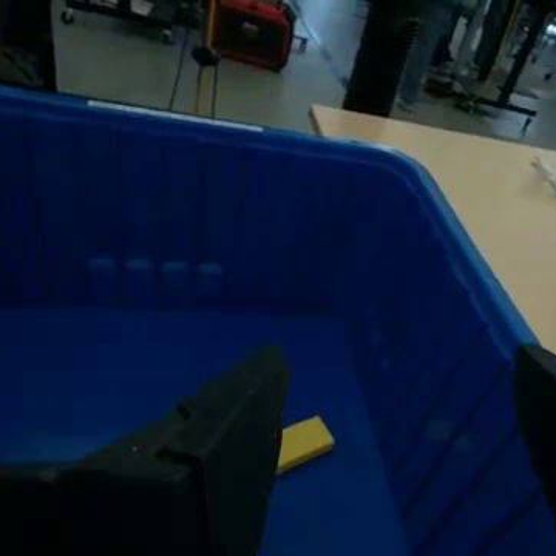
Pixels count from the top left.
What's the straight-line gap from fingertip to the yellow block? The straight-line distance between the gripper tips and the yellow block is 33 centimeters.
